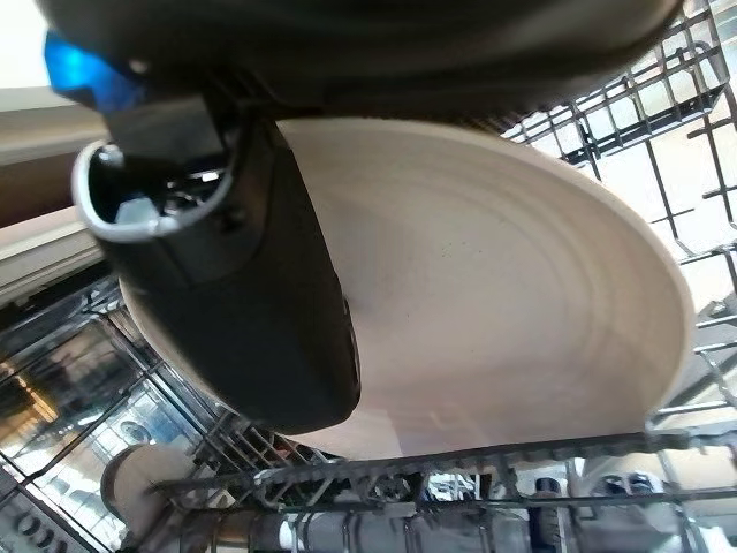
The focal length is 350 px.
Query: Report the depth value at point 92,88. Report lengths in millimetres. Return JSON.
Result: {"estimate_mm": 48}
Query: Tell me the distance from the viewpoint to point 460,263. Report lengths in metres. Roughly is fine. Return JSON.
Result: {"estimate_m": 0.12}
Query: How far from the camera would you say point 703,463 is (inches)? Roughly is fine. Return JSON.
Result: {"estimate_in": 6}
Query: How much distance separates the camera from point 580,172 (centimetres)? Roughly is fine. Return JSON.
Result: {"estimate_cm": 7}
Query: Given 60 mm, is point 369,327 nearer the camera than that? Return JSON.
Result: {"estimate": false}
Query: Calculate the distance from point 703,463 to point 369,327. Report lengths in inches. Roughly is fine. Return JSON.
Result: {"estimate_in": 6}
